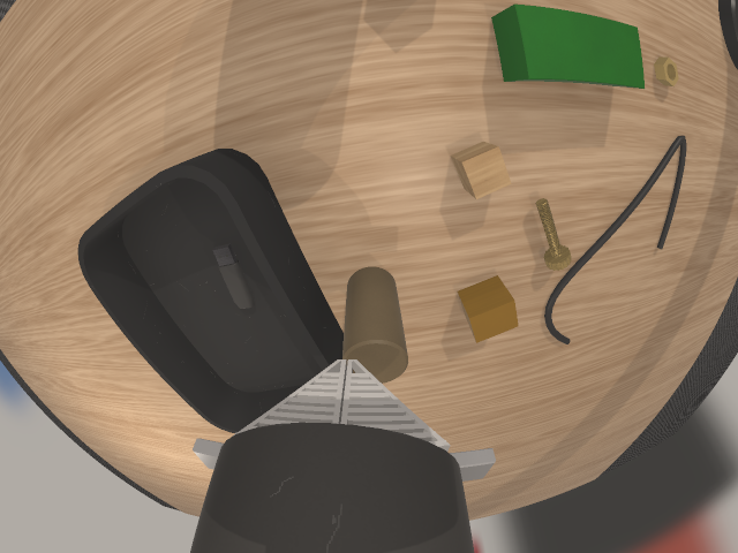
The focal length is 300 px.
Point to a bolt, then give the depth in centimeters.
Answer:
(556, 254), 17.2 centimeters

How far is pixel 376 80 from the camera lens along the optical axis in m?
0.132

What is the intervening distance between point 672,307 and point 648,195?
177mm

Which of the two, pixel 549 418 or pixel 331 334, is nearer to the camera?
pixel 331 334

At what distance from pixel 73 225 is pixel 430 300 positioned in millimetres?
294

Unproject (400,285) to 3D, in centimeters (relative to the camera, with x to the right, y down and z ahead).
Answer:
(2.1, 0.6, 19.7)

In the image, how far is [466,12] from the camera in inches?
4.31

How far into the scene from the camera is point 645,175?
5.95 inches

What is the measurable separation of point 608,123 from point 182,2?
0.269 m

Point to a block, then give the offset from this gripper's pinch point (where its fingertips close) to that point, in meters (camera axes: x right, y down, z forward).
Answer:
(488, 308), offset (0.082, -0.020, 0.043)

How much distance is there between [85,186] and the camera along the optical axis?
14.7 centimetres

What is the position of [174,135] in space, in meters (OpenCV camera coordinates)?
(-0.114, -0.083, 0.139)

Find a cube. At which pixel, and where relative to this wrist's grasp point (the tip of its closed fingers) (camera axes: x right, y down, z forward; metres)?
[481,169], offset (0.065, -0.092, 0.006)

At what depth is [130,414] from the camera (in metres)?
0.304

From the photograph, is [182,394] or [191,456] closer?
[182,394]

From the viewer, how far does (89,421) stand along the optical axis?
0.345m

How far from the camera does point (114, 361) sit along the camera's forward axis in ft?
0.799

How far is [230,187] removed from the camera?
117 millimetres

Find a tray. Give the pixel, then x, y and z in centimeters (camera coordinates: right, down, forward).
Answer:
(190, 294), at (-13.0, 1.3, 19.4)

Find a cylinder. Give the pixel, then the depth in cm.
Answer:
[375,324], 14.1 cm

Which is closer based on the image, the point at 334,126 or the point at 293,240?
the point at 334,126

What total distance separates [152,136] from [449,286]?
21.5 cm
